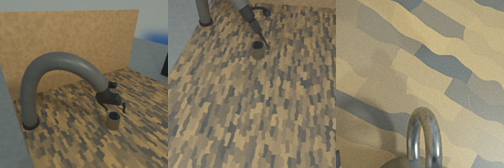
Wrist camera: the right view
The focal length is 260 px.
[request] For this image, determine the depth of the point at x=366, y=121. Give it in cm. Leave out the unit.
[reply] 20.0
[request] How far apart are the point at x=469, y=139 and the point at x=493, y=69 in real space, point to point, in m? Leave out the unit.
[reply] 0.069
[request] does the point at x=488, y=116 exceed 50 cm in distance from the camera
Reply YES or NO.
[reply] NO
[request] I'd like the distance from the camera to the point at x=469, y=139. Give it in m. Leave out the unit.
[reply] 0.224
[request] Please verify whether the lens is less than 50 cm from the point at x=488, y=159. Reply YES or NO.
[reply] YES
